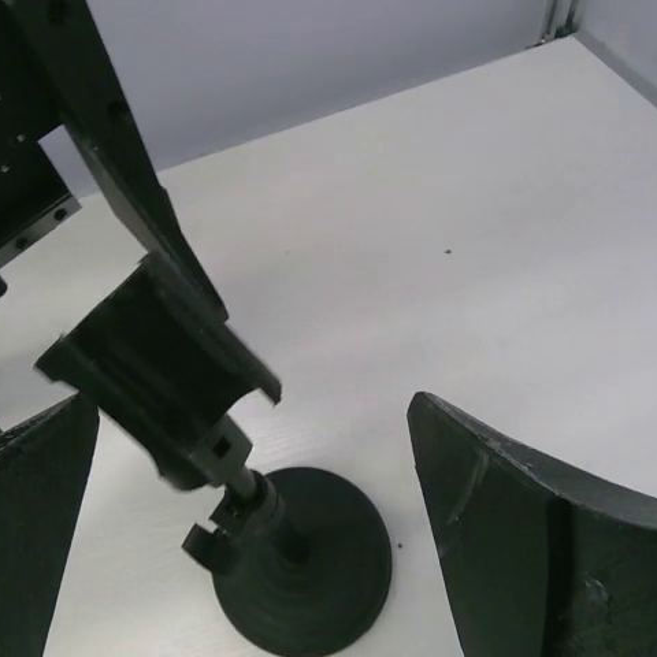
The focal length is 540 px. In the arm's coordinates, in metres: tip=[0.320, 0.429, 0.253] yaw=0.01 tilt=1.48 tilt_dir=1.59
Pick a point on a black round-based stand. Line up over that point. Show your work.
Black round-based stand: at (310, 608)
Spot straight below the gripper: (315, 566)
Error right in the image ≈ -0.004 m
Error up in the image ≈ -0.023 m
Image right, in the arm's axes = (cos(yaw), sin(yaw)) = (cos(0.01), sin(0.01)) = (1.000, 0.010)
Image up, in the arm's axes = (-sin(yaw), cos(yaw)) = (-0.010, 1.000)
Move = error right × image right + error up × image up = -0.004 × (1.000, 0.010) + (-0.023) × (-0.010, 1.000) = (-0.004, -0.023) m
New position = tip + move = (0.320, 0.429) + (-0.004, -0.023) = (0.316, 0.406) m
Distance to move = √((-0.004)² + (-0.023)²) = 0.023 m
Lined up to begin with (within 0.02 m)? 0.023 ≥ 0.02, so no
